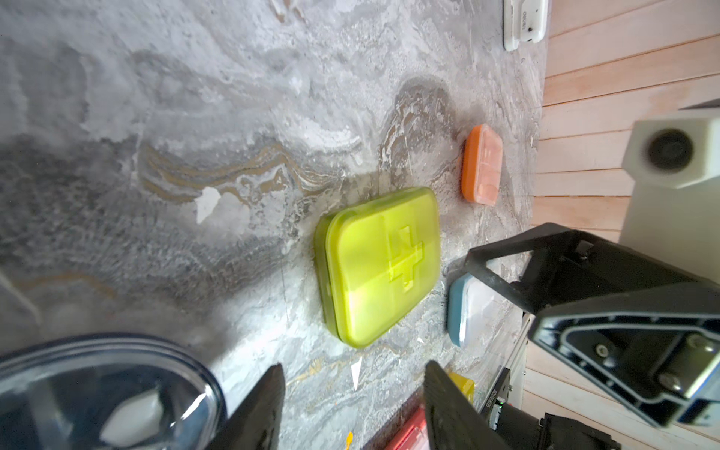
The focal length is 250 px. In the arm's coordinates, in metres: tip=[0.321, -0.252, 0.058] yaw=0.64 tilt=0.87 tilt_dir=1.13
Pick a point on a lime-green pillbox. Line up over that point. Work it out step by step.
Lime-green pillbox: at (379, 264)
Spot straight below the gripper: (291, 333)
Error right in the image ≈ 0.038 m
Error up in the image ≈ 0.030 m
Image right, in the arm's axes = (cos(yaw), sin(yaw)) = (cos(0.64), sin(0.64)) = (0.802, 0.597)
Image up, in the arm's axes = (-sin(yaw), cos(yaw)) = (-0.597, 0.802)
Move = error right × image right + error up × image up = 0.038 × (0.802, 0.597) + 0.030 × (-0.597, 0.802) = (0.013, 0.047) m
New position = tip + move = (0.321, -0.252) + (0.013, 0.047) = (0.334, -0.205) m
Length of the move = √(0.013² + 0.047²) = 0.049 m
Lined up already (within 0.02 m)? 0.049 ≥ 0.02, so no
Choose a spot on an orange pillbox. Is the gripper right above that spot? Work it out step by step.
Orange pillbox: at (480, 163)
Spot straight below the gripper: (291, 333)
Error right in the image ≈ 0.190 m
Error up in the image ≈ 0.094 m
Image right, in the arm's axes = (cos(yaw), sin(yaw)) = (cos(0.64), sin(0.64)) = (0.802, 0.597)
Image up, in the arm's axes = (-sin(yaw), cos(yaw)) = (-0.597, 0.802)
Move = error right × image right + error up × image up = 0.190 × (0.802, 0.597) + 0.094 × (-0.597, 0.802) = (0.096, 0.189) m
New position = tip + move = (0.321, -0.252) + (0.096, 0.189) = (0.417, -0.063) m
Length of the move = √(0.096² + 0.189²) = 0.212 m
Lined up (within 0.02 m)? 0.212 ≥ 0.02, so no
